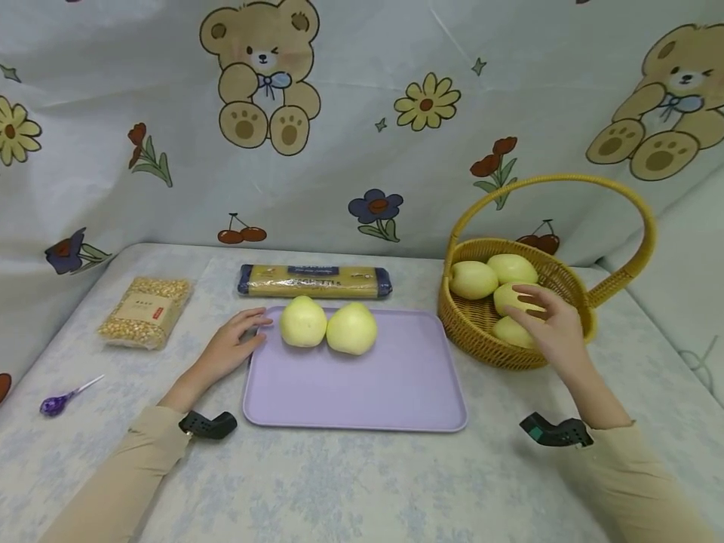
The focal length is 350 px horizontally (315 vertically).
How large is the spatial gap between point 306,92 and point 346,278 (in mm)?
335

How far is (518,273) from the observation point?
642 millimetres

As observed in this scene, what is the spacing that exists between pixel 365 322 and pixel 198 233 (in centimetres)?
40.5

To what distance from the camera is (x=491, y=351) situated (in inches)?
20.97

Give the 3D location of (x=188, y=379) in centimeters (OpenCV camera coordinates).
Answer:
(-23.0, 16.0, 44.7)

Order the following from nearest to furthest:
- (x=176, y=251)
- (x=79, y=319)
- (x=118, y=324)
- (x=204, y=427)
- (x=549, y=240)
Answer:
(x=204, y=427)
(x=118, y=324)
(x=79, y=319)
(x=176, y=251)
(x=549, y=240)

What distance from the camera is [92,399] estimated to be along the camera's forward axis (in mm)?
446

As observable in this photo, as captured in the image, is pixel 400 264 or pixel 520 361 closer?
pixel 520 361

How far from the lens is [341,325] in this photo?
526 millimetres

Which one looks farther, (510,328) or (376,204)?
(376,204)

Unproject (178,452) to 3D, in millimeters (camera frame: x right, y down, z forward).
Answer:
(-211, 232, 386)

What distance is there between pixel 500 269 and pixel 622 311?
0.242 m

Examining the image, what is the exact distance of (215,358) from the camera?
0.472m

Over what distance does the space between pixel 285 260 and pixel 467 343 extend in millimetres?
376

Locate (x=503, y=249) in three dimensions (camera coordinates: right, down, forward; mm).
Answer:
(263, -47, 699)

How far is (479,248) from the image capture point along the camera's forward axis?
0.684 m

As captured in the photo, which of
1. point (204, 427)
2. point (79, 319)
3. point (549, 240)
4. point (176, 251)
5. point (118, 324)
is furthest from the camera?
point (549, 240)

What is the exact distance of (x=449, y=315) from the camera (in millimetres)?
571

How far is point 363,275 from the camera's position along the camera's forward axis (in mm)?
648

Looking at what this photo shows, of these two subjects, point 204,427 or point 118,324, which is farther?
point 118,324

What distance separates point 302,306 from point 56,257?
1.261 feet

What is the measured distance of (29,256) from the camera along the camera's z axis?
0.444 metres

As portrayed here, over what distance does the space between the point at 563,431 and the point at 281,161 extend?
56.3 cm
